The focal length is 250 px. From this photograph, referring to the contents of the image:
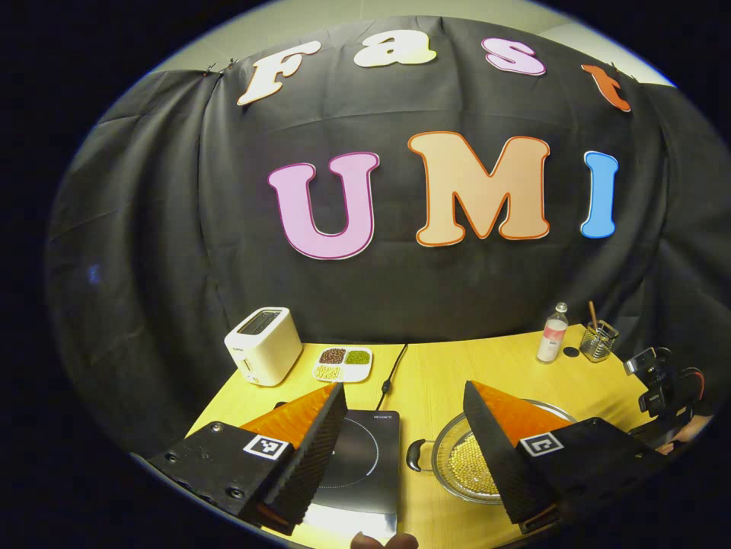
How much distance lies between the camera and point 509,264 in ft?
1.80

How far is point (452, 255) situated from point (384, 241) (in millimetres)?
173

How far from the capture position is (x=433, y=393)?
0.48 meters

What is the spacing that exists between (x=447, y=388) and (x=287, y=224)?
0.62 metres

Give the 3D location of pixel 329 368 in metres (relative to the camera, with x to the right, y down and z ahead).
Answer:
(-0.104, 0.283, 0.605)

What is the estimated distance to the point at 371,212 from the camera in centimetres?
55.8

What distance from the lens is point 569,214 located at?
1.485ft

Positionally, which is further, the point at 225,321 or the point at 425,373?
the point at 225,321

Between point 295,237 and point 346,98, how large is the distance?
437mm

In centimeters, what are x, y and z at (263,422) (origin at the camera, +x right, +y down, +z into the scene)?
(-5.3, 7.9, 9.0)

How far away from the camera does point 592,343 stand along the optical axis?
422mm

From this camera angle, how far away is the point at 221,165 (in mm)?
594

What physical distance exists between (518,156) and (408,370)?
0.66 m

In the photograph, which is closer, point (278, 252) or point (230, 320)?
point (278, 252)

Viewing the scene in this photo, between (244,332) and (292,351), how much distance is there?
0.16m

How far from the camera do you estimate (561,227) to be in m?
0.47

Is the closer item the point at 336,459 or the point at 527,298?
the point at 336,459

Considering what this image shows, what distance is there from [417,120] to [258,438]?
624 mm

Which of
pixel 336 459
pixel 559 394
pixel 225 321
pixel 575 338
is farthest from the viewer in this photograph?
pixel 225 321

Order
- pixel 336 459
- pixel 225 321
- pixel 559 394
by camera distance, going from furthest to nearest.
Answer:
1. pixel 225 321
2. pixel 559 394
3. pixel 336 459

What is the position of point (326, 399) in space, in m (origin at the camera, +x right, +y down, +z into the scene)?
(-0.025, 0.080, 0.122)

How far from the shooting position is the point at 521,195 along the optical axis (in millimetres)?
459

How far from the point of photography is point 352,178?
530mm
